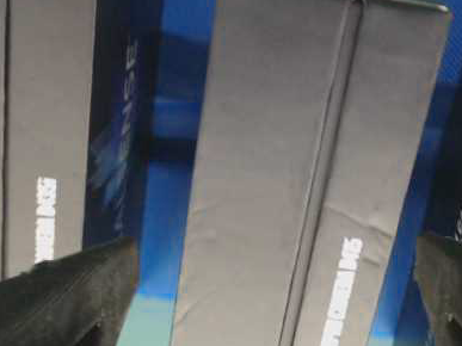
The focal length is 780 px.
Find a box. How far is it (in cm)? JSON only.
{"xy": [287, 5], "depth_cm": 18.0}
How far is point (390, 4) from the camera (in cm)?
17.9
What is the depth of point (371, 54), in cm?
18.4
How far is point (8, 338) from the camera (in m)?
0.102
